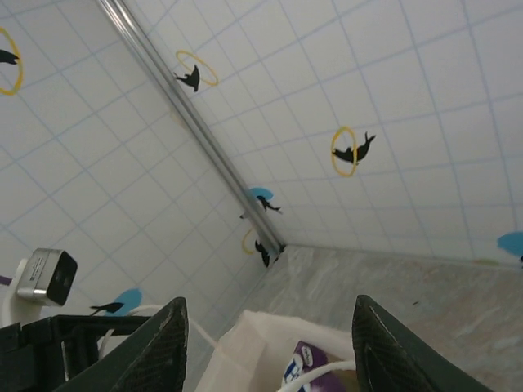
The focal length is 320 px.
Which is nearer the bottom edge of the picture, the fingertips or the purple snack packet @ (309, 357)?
the purple snack packet @ (309, 357)
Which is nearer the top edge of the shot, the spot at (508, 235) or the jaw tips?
the spot at (508, 235)
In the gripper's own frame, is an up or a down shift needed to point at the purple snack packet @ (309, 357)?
down
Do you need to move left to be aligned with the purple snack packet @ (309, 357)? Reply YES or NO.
NO
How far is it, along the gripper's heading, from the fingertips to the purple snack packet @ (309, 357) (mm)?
140 mm
